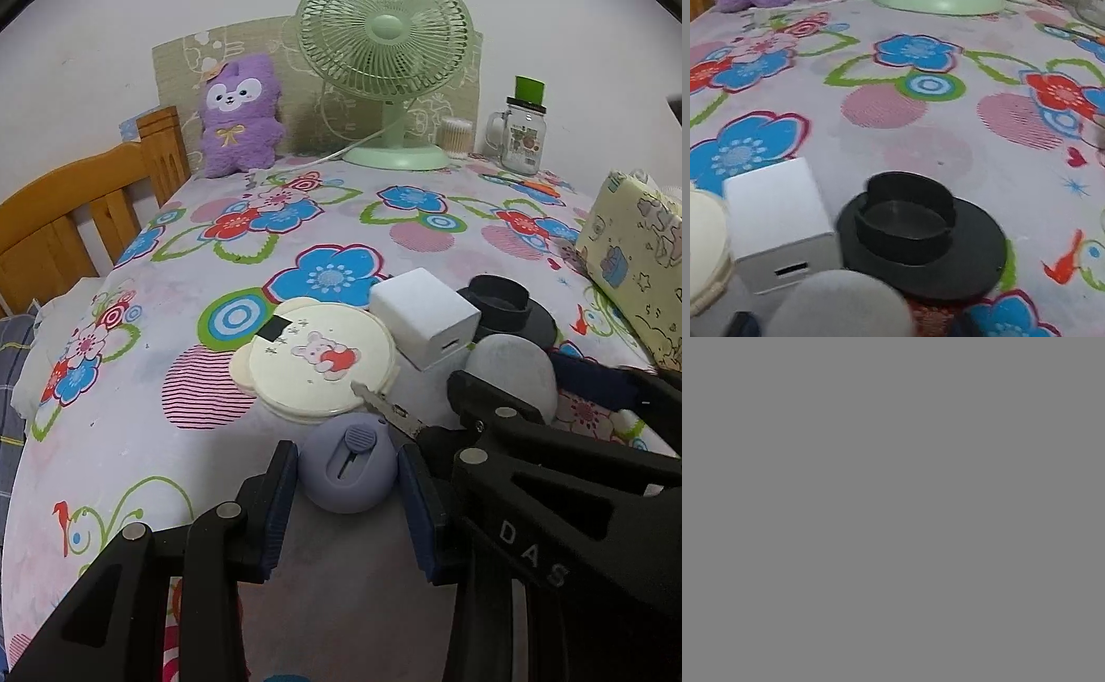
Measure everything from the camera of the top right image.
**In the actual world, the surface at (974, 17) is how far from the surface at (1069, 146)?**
Going straight from the surface at (974, 17) to the surface at (1069, 146) covers 240 mm.

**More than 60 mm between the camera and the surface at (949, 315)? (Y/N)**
Y.

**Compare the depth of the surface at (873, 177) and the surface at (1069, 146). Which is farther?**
Of the surface at (873, 177) and the surface at (1069, 146), the one with the larger depth is the surface at (1069, 146).

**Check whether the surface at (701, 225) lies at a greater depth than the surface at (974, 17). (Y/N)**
N.

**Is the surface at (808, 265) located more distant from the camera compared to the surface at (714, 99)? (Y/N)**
N.

